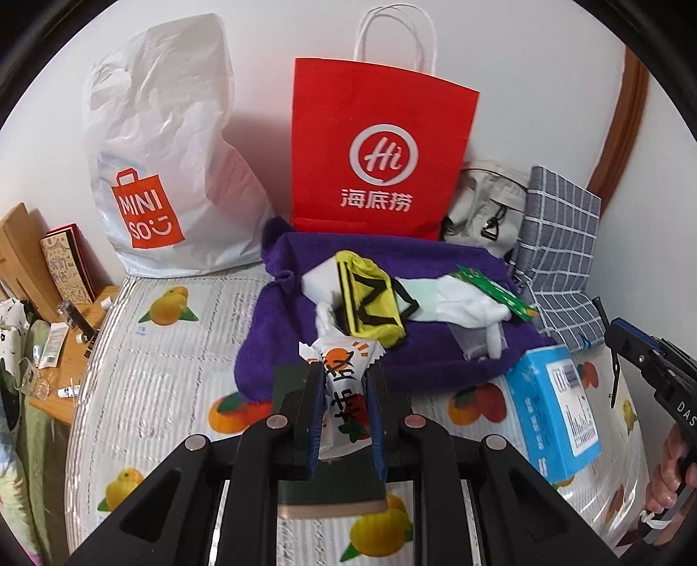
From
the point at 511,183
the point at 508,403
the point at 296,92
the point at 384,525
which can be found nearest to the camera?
the point at 384,525

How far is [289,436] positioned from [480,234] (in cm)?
42.7

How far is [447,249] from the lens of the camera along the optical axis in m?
0.389

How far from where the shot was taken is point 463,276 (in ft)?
1.082

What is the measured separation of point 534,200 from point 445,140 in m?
0.163

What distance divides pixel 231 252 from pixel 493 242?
399mm

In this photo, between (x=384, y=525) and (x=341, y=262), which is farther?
(x=341, y=262)

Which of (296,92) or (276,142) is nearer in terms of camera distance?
(296,92)

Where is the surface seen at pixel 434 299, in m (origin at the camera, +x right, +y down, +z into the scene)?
(0.113, -0.004, 0.323)

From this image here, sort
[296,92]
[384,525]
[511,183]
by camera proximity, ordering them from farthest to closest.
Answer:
[511,183], [296,92], [384,525]

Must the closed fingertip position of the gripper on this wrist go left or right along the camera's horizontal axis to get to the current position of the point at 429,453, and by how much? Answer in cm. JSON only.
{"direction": "right", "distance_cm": 2.3}

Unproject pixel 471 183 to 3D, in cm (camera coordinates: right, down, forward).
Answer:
(19.8, -18.7, 35.6)

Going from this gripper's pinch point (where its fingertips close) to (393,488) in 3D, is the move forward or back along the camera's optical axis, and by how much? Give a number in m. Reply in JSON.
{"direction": "forward", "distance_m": 0.071}

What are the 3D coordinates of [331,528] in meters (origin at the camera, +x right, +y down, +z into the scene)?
(-0.011, 0.196, 0.171)

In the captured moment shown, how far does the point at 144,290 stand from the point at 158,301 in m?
0.040

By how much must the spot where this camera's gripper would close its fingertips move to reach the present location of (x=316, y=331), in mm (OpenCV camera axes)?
(-32, -2, 167)

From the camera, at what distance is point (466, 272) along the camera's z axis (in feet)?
1.089

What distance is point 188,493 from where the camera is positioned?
0.044m

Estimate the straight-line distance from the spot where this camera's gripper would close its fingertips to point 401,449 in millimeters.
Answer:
64

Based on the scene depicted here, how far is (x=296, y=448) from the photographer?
67 mm

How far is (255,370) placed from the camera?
0.228 meters

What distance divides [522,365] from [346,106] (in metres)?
0.357

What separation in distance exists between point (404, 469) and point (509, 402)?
11.20 inches

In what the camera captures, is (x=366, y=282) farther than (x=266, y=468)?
Yes

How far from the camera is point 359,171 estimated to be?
0.309 metres

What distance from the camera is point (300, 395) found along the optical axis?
0.091 meters

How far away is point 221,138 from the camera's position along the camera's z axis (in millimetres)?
218
